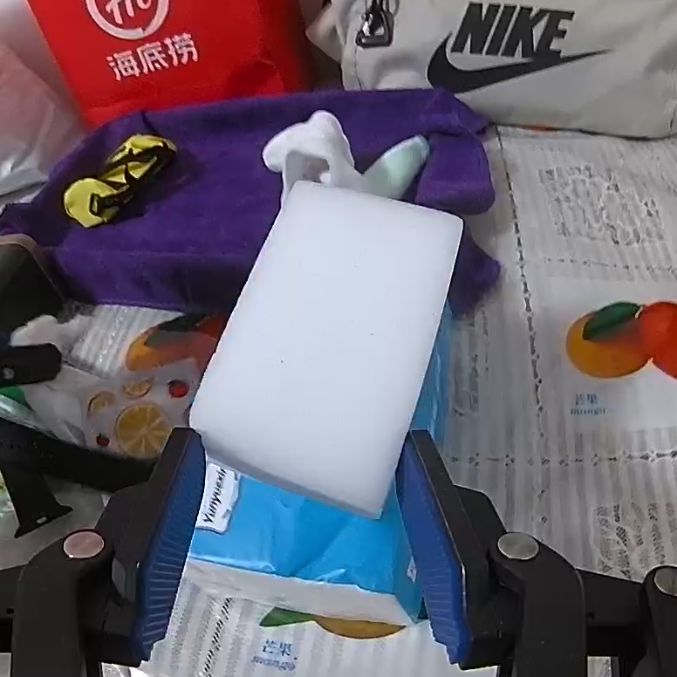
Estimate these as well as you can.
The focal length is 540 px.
To reach where the grey Nike pouch sits, must the white foam sponge move closer to the camera or farther from the camera? -> Farther.
To reach the grey Nike pouch, does the white foam sponge need to go left or right, judging by the image? -> Right.
Would you say the white foam sponge is wider than 0.03 m? (yes/no) -> Yes.
